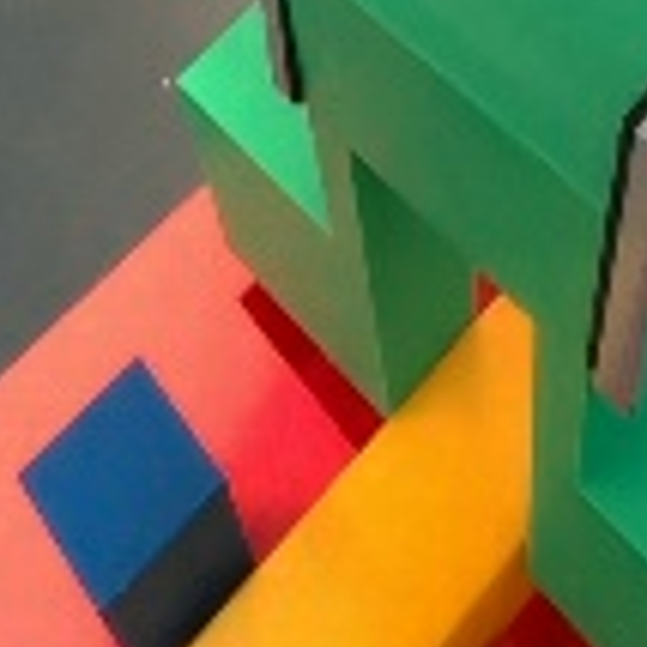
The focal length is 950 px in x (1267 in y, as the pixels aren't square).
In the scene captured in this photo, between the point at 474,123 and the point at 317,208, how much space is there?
0.069m

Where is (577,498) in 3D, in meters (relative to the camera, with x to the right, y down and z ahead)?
(0.044, 0.023, 0.161)

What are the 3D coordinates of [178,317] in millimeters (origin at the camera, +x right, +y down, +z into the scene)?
(-40, -1, 269)

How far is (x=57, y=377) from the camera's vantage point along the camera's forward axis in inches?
10.46

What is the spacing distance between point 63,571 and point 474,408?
0.354 ft

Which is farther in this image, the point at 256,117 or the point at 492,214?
the point at 256,117

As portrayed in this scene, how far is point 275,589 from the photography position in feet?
0.662

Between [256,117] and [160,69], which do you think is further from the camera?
[160,69]

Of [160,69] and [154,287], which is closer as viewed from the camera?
[154,287]

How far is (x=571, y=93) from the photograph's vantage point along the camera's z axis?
0.402 feet

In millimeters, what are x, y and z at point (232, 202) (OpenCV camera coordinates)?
(-21, -21, 228)

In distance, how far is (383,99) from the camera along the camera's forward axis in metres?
0.145

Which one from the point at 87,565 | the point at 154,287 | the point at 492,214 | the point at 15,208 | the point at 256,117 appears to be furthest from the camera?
the point at 15,208

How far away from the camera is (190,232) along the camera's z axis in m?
0.281

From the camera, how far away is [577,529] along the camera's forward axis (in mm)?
167

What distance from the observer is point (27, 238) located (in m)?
0.359

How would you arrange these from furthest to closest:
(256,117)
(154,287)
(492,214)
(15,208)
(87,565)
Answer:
1. (15,208)
2. (154,287)
3. (256,117)
4. (87,565)
5. (492,214)

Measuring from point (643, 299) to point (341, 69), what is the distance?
0.059m

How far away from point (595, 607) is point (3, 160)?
279mm

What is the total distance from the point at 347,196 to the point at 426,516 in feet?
0.198

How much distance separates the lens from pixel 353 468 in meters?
0.211

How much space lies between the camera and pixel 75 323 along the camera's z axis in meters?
0.272

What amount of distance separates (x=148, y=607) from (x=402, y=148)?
88 mm
